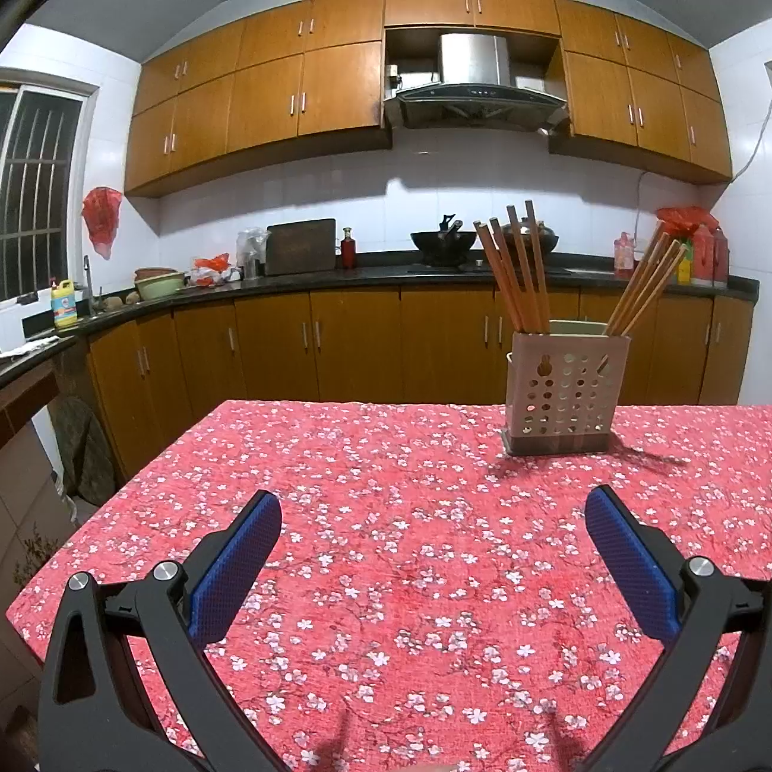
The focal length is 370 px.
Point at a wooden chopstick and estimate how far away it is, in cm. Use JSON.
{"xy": [482, 231], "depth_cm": 29.8}
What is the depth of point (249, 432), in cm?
45.9
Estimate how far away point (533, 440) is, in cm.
40.6
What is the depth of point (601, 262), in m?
1.918
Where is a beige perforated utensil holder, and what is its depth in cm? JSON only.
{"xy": [565, 376], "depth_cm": 37.5}
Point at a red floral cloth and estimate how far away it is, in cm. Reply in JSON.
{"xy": [436, 598], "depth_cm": 22.7}
